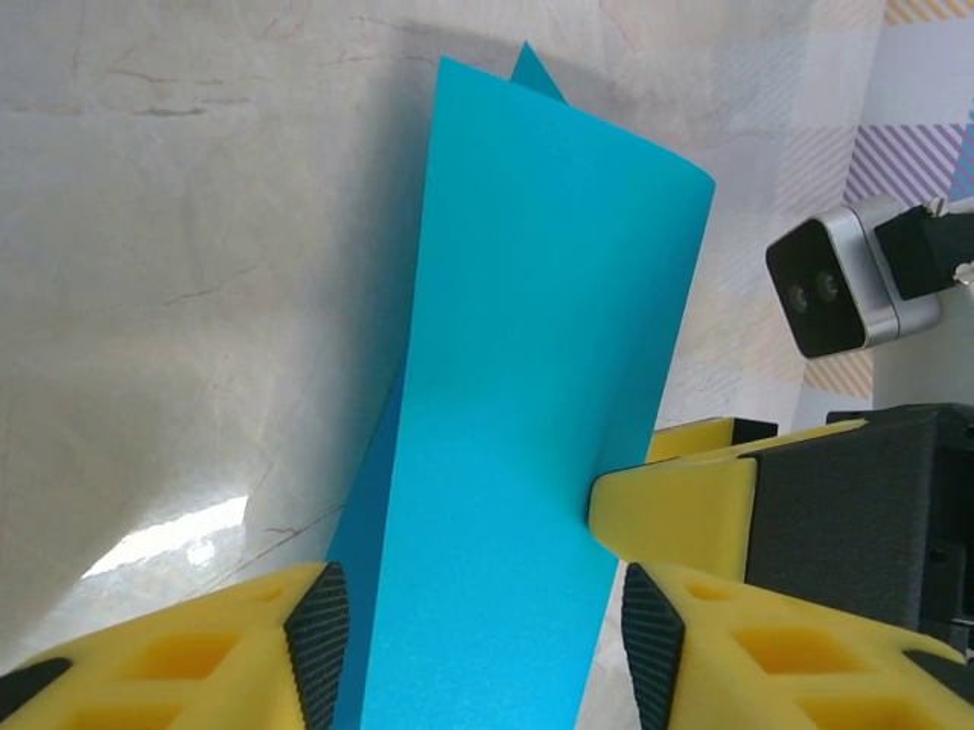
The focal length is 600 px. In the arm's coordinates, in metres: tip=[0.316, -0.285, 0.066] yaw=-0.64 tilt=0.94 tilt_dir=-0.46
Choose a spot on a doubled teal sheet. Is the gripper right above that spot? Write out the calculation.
Doubled teal sheet: at (563, 224)
Going straight down, the gripper lands at: (292, 500)
Error right in the picture ≈ 0.055 m
Error up in the picture ≈ 0.051 m
Picture right, in the arm's axes = (cos(yaw), sin(yaw)) = (cos(-0.64), sin(-0.64)) = (0.802, -0.597)
Picture up, in the arm's axes = (-sin(yaw), cos(yaw)) = (0.597, 0.802)
Move = error right × picture right + error up × picture up = 0.055 × (0.802, -0.597) + 0.051 × (0.597, 0.802) = (0.075, 0.008) m
New position = tip + move = (0.316, -0.285) + (0.075, 0.008) = (0.391, -0.277) m
Distance to move = √(0.075² + 0.008²) = 0.075 m
Lined up (within 0.02 m)? 0.075 ≥ 0.02, so no
